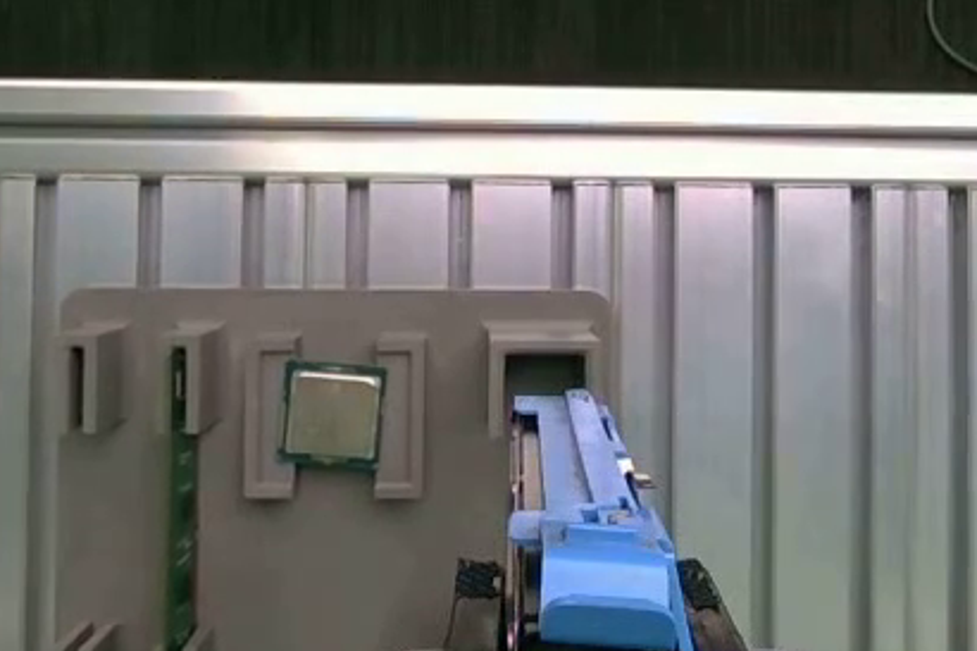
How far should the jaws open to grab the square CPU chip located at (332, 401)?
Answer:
33 mm
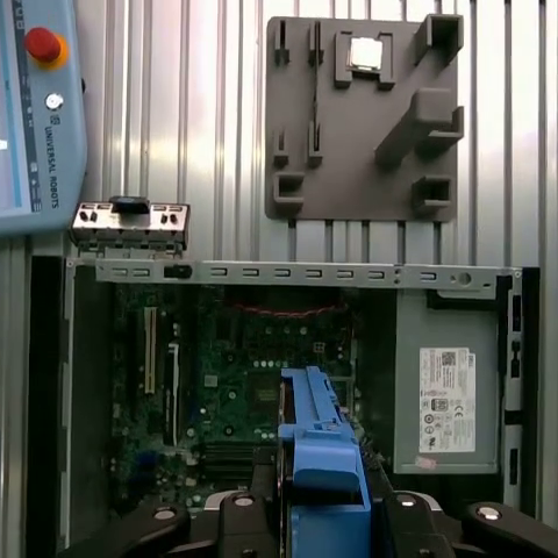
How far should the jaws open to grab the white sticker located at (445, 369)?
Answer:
41 mm
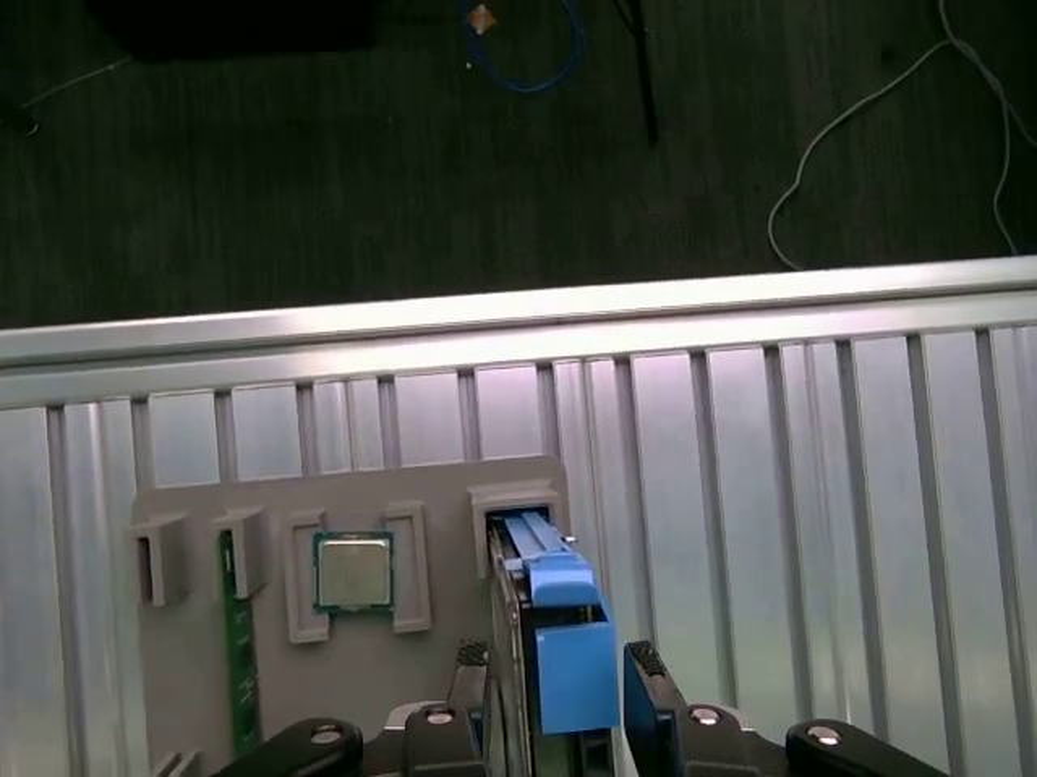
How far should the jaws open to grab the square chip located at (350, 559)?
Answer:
35 mm
